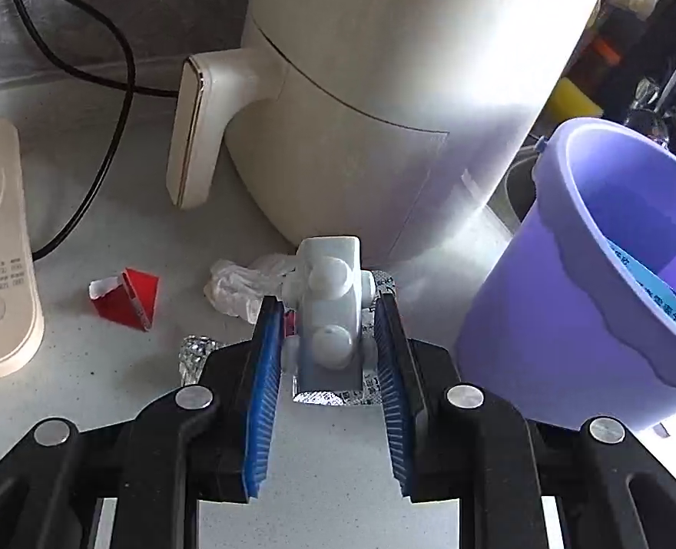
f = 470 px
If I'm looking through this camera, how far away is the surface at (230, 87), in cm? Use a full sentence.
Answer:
The surface at (230, 87) appears at a camera distance of 25.0cm.
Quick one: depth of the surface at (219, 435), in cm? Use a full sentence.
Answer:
The depth of the surface at (219, 435) is 7.6cm.
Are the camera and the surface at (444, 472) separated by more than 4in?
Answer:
No.
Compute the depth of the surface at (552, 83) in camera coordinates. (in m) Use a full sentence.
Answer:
The depth of the surface at (552, 83) is 0.286m.
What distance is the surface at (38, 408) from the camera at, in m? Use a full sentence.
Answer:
From the viewpoint of this photo, the surface at (38, 408) is 0.225m away.
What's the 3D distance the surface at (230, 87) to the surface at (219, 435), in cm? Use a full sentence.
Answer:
A string stretched from the surface at (230, 87) to the surface at (219, 435) would measure 22.3cm.
